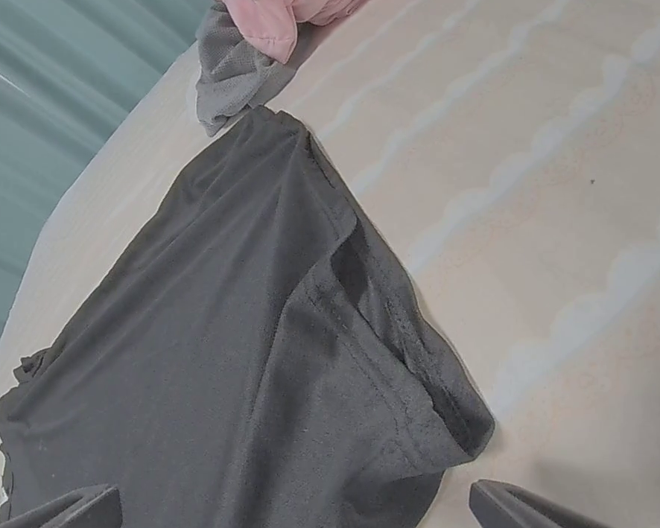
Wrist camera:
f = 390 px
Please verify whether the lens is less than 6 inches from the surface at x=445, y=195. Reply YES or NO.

NO

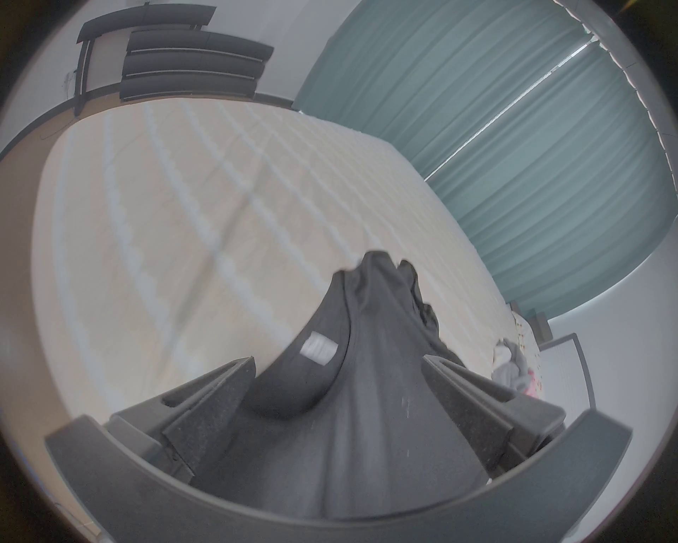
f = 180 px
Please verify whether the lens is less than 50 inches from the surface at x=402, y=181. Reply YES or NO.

YES

